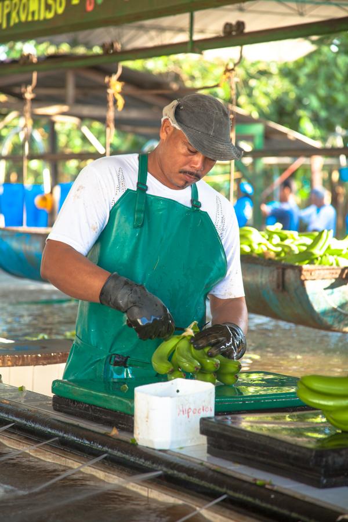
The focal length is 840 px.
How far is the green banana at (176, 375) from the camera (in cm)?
299.8
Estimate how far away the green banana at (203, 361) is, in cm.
298.6
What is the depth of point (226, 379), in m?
3.11
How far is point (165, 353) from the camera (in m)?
3.03
